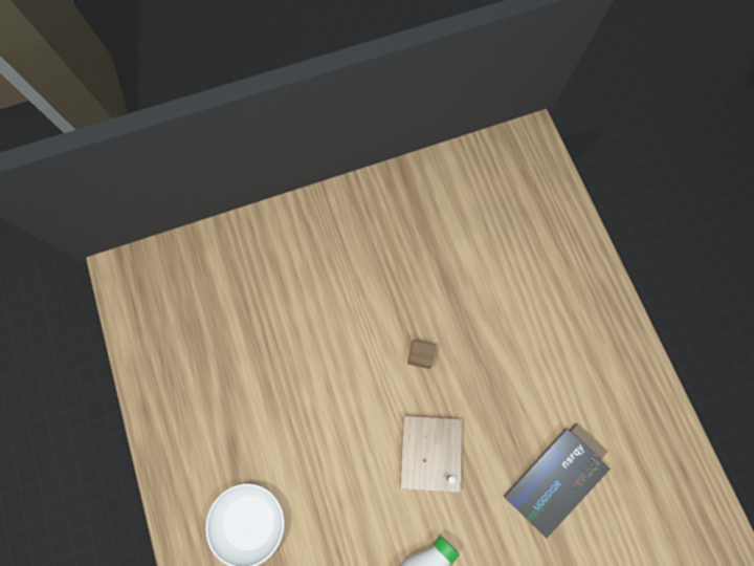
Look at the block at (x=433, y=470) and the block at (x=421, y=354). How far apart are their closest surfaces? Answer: about 6.0 cm
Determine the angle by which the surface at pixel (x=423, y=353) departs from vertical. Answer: about 90 degrees
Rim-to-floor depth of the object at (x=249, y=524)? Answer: about 1.8 cm
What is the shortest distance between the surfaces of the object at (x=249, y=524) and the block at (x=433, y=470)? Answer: about 14.0 cm
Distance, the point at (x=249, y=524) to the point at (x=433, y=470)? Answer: about 22.7 cm
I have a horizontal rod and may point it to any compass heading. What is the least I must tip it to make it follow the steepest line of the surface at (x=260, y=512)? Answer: about 0 degrees
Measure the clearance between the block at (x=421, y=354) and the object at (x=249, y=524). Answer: about 22.4 cm
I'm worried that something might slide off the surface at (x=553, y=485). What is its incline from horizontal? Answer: about 10 degrees
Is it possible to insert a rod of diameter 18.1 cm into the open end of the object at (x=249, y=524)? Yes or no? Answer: no
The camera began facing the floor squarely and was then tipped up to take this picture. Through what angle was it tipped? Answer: about 15 degrees
